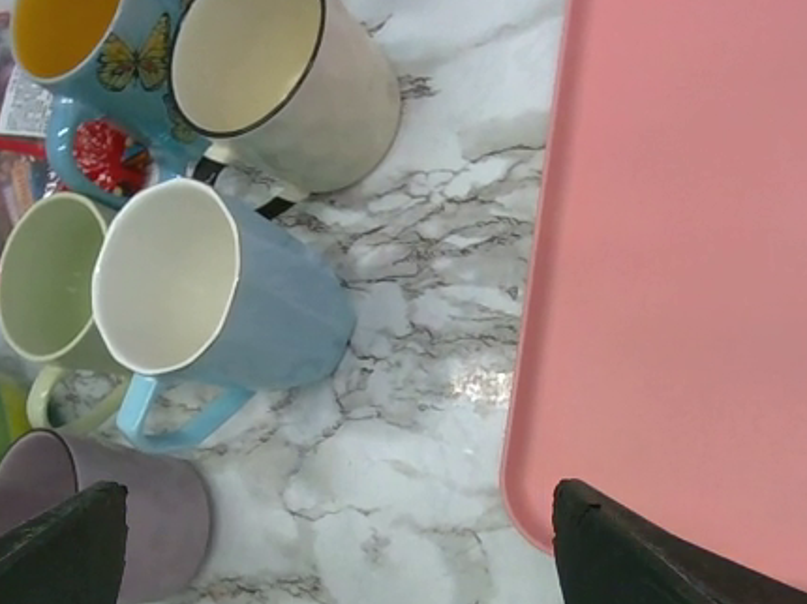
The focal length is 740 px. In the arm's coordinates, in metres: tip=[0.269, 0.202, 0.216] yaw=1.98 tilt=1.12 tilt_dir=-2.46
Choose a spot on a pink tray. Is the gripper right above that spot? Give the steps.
Pink tray: pixel (740, 362)
Where the gripper would land: (574, 519)
Error right in the picture ≈ 0.071 m
Error up in the picture ≈ 0.061 m
Picture right, in the arm's axes = (cos(yaw), sin(yaw)) = (cos(1.98), sin(1.98)) = (-0.398, 0.917)
Picture up, in the arm's axes = (-sin(yaw), cos(yaw)) = (-0.917, -0.398)
Move = error right × picture right + error up × picture up = 0.071 × (-0.398, 0.917) + 0.061 × (-0.917, -0.398) = (-0.084, 0.041) m
Goal = tip + move = (0.269, 0.202) + (-0.084, 0.041) = (0.185, 0.243) m
Length of the move = √((-0.084)² + 0.041²) = 0.093 m
Lined up (within 0.02 m)? 0.093 ≥ 0.02, so no
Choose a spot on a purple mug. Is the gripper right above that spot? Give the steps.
Purple mug: pixel (47, 466)
Where the gripper would land: (574, 519)
Error right in the picture ≈ -0.251 m
Error up in the picture ≈ 0.032 m
Picture right, in the arm's axes = (cos(yaw), sin(yaw)) = (cos(1.98), sin(1.98)) = (-0.398, 0.917)
Picture up, in the arm's axes = (-sin(yaw), cos(yaw)) = (-0.917, -0.398)
Move = error right × picture right + error up × picture up = -0.251 × (-0.398, 0.917) + 0.032 × (-0.917, -0.398) = (0.071, -0.243) m
Goal = tip + move = (0.269, 0.202) + (0.071, -0.243) = (0.340, -0.041) m
Length of the move = √(0.071² + (-0.243)²) = 0.253 m
Lined up (within 0.02 m)? 0.253 ≥ 0.02, so no
